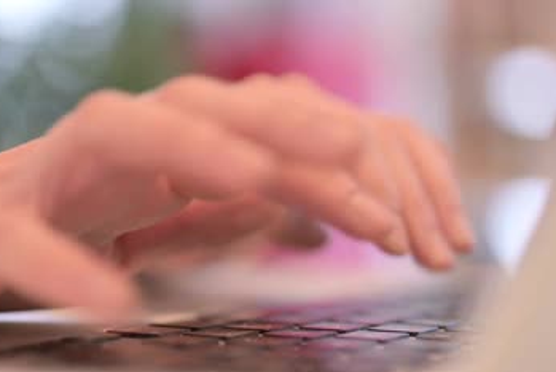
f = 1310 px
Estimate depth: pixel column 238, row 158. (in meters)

0.313 m.

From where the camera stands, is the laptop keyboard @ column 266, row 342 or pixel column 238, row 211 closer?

The laptop keyboard @ column 266, row 342.

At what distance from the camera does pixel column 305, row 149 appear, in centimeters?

33.1 cm.

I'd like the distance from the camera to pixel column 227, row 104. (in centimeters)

33.3 cm.

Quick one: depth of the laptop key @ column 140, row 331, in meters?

0.385 m.

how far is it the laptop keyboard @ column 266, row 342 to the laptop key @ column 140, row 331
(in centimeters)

4.4 cm.

